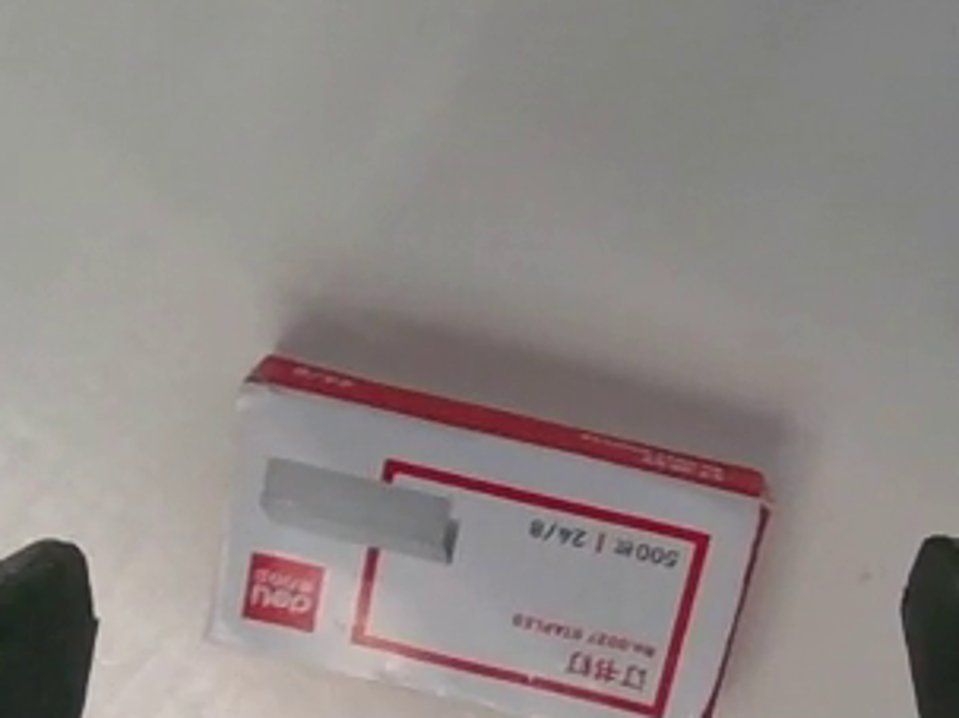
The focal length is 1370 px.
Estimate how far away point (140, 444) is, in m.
0.193
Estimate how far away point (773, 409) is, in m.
0.182
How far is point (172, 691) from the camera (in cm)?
20.2
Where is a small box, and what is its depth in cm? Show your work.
Location: (485, 555)
Edges: (234, 496), (736, 616)
Size in pixels = √((736 - 234)² + (616 - 496)²) = 516 px
Physical size ≈ 6.8 cm
Distance = focal length · physical size / size in pixels = 1370 · 6.8 / 516 = 18.1 cm
